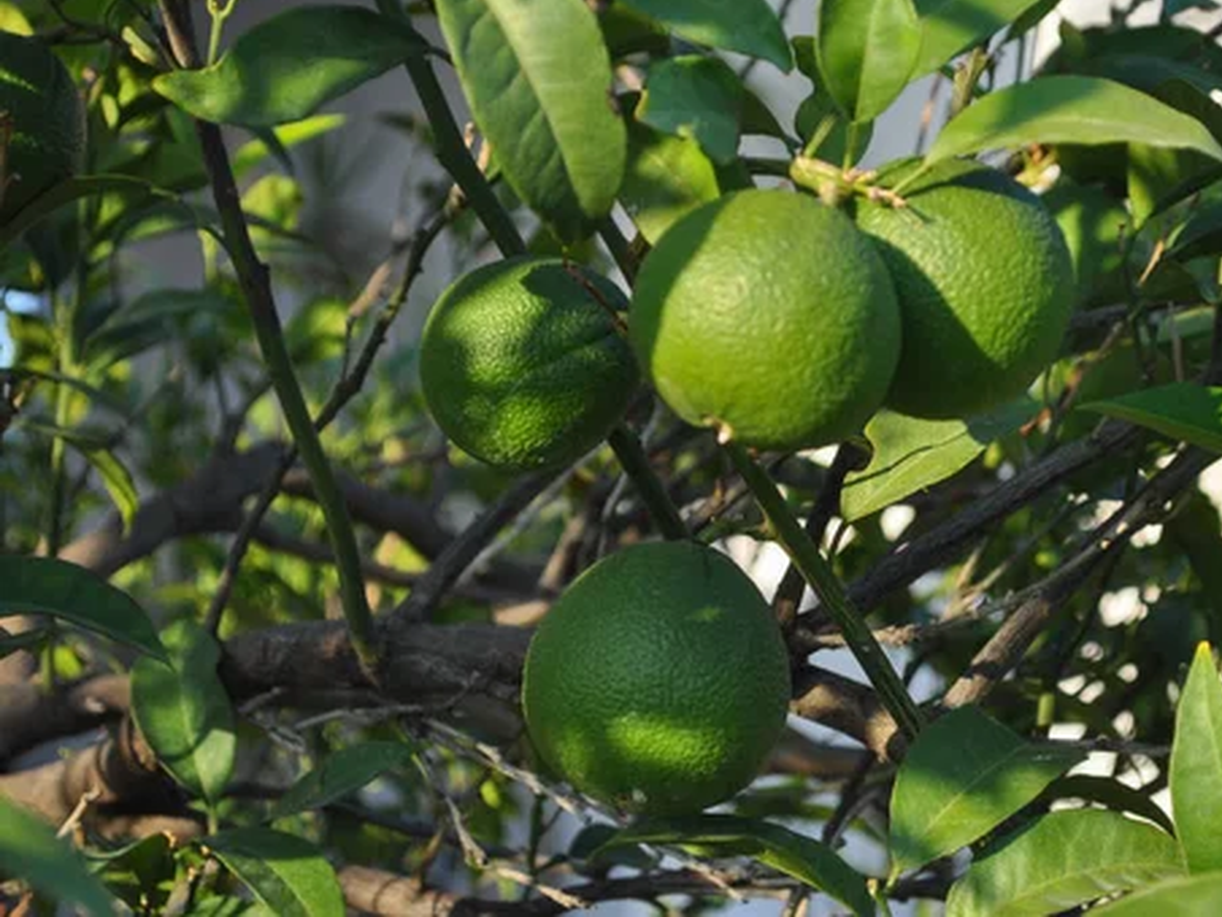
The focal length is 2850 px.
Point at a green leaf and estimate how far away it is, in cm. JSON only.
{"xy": [533, 79], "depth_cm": 62.2}
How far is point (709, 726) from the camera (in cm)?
72.7
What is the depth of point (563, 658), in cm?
74.0
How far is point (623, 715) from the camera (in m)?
0.725
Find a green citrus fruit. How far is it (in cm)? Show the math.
Location: (658, 680)
Edges: (606, 799), (712, 550)
Size in pixels = sqrt((712 - 606)^2 + (799 - 550)^2) = 271 px
True size: about 7.0 cm
Depth = focal length * true size / size in pixels = 2850 * 7.0 / 271 = 73.6 cm
